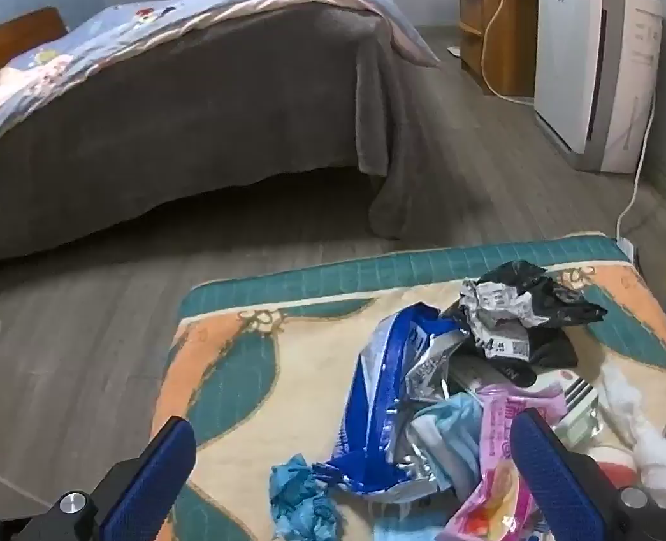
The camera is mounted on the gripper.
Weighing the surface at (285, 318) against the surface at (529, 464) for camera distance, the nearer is the surface at (529, 464).
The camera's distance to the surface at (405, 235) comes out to 82.4 cm.
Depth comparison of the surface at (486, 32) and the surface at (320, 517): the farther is the surface at (486, 32).
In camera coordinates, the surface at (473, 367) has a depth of 28.3 cm.
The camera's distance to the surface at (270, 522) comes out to 24.4 cm.
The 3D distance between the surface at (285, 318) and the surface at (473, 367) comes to 18.4 cm.
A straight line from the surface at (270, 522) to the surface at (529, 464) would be 23.0 cm long.
